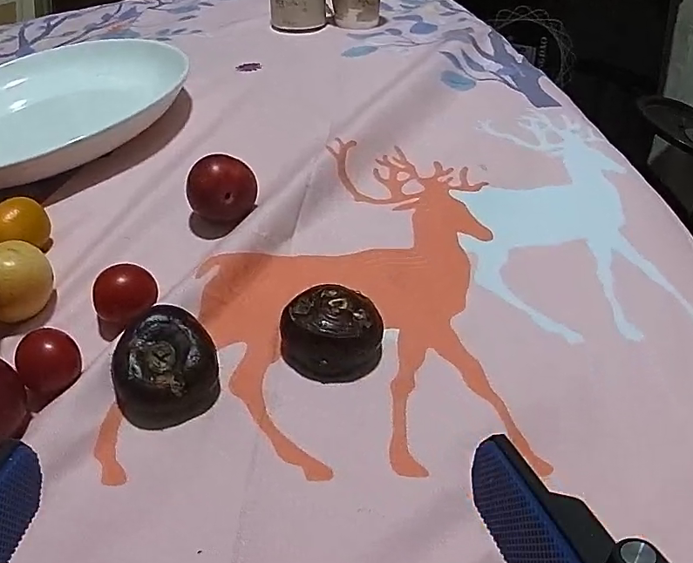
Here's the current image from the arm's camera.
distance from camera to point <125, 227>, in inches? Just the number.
11.3
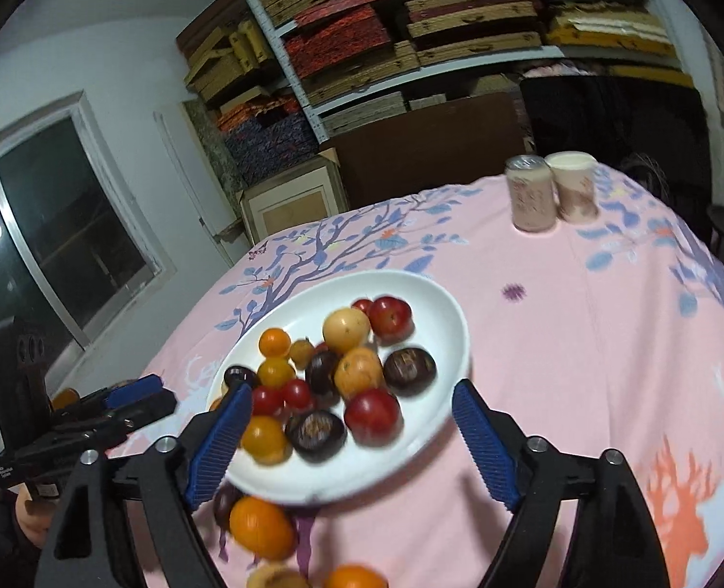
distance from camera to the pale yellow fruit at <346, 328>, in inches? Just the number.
9.5
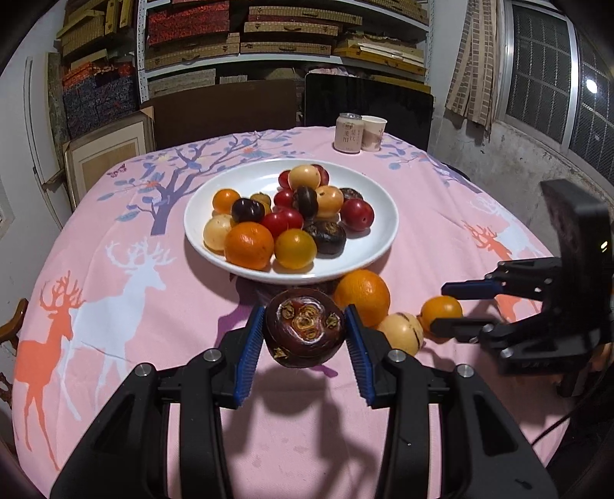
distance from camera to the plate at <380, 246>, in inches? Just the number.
8.9
